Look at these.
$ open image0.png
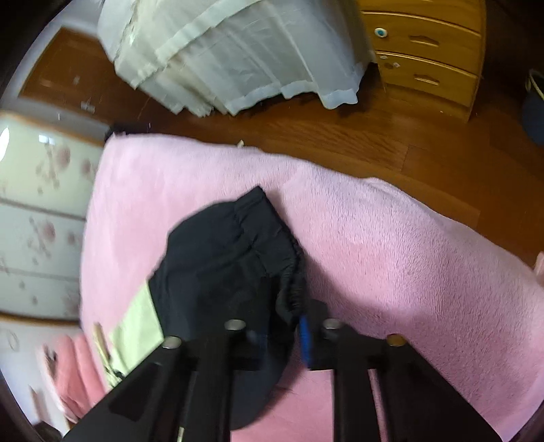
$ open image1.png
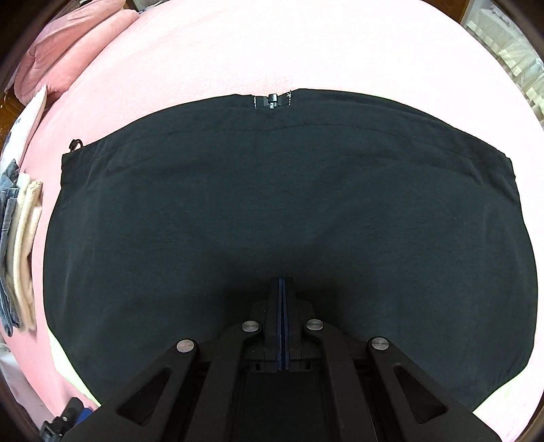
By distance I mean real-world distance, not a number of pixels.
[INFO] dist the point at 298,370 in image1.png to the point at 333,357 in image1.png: 1.7 centimeters
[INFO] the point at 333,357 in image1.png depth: 6.3 centimeters
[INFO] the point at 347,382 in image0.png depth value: 4.5 centimeters
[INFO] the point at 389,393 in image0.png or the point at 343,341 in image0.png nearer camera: the point at 389,393 in image0.png
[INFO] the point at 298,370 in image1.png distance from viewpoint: 7.0 centimeters
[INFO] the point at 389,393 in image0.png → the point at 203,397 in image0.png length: 5.2 centimeters
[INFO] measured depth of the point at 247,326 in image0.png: 7.3 centimeters
